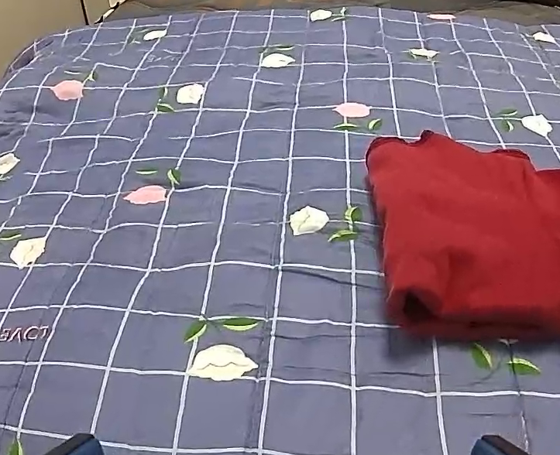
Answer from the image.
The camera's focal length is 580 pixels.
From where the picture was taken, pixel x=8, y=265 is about 60.5 cm away.
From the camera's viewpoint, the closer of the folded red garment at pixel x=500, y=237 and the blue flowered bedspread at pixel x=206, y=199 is the folded red garment.
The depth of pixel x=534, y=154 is 70.4 cm.
